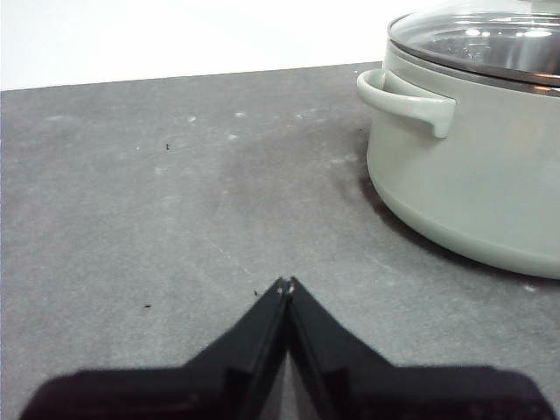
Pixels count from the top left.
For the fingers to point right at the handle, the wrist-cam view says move up.
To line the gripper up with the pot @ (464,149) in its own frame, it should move 10.8 centimetres right and 2.2 centimetres up.
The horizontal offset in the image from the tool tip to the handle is 7.5 centimetres right.
